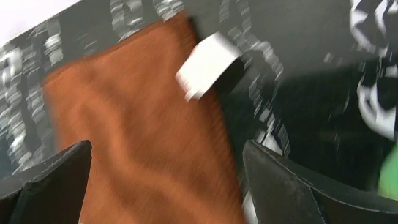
Centering the tool tip on the brown towel at column 146, row 174 calls for a sideways translation of 15 mm left.
The brown towel at column 146, row 174 is at a depth of 203 mm.
